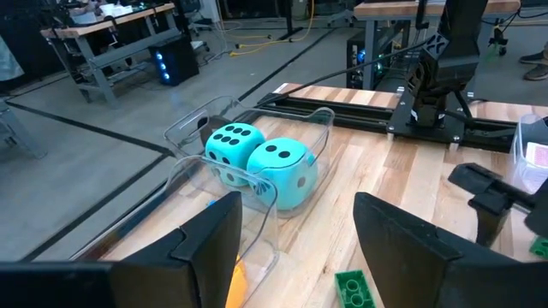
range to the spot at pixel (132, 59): 3.681 m.
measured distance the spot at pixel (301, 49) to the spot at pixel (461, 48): 3.986 m.
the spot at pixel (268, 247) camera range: 0.381 m.
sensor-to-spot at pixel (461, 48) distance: 0.404 m.
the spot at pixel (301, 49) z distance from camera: 4.119 m.
